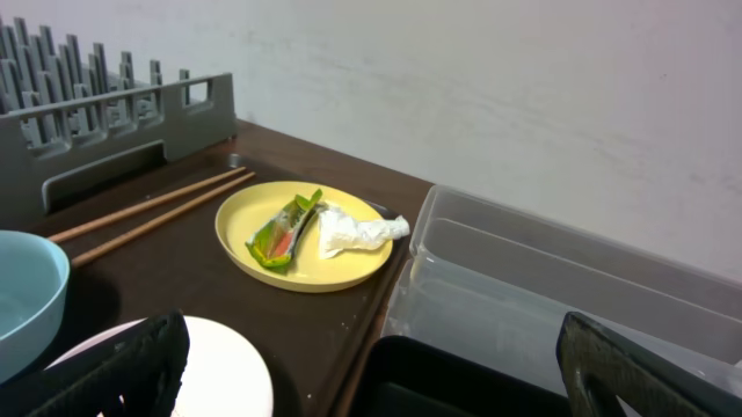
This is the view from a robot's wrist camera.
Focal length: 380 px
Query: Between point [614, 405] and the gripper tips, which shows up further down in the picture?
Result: point [614, 405]
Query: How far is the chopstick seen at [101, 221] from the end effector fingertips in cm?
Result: 36.6
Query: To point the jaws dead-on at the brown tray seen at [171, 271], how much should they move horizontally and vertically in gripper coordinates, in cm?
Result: 17.3 left; 11.7 down
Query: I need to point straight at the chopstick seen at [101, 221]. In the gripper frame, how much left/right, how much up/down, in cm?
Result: 25.7 left; 9.0 down
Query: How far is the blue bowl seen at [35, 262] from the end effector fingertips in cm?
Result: 28.7
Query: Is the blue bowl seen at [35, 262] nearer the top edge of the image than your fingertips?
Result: yes
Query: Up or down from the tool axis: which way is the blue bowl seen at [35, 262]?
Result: down
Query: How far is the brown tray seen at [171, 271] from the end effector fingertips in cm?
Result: 29.0
